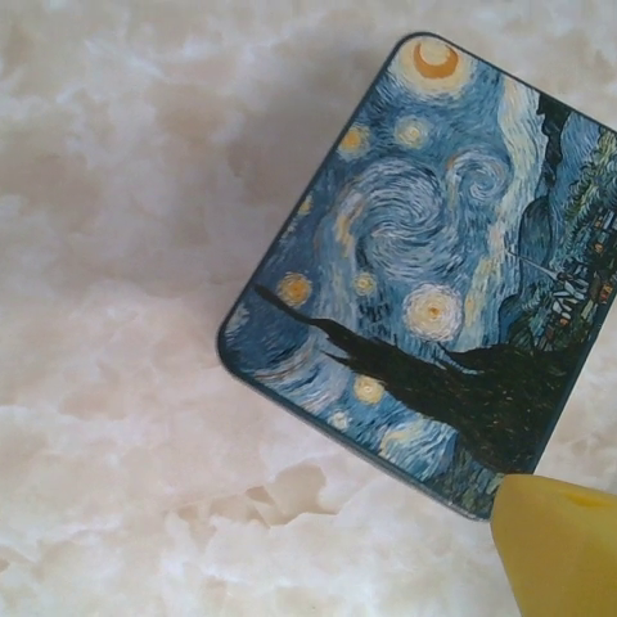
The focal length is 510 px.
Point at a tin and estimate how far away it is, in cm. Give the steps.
Pixel: (453, 257)
Opposite edges: (305, 191), (589, 350)
Size in the image = √((589 − 305)² + (350 − 191)²) = 325 px
Real size ≈ 12.7 cm
Distance = focal length × real size ÷ size in the image = 510 × 12.7 ÷ 325 = 19.9 cm
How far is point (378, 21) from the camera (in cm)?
30.9
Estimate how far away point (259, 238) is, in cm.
28.1
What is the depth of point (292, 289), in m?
0.20
